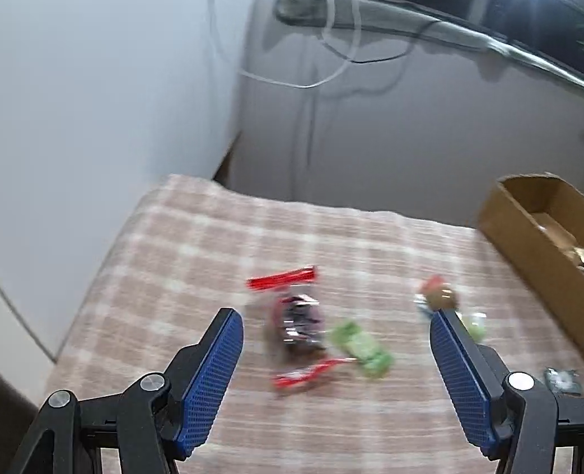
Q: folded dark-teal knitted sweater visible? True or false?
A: False
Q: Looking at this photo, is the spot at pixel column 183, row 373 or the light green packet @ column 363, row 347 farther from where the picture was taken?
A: The light green packet @ column 363, row 347
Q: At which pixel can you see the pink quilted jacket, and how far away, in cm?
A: No pink quilted jacket visible
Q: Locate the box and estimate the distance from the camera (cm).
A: column 556, row 255, 24.7 cm
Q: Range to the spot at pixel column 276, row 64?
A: 62.2 cm
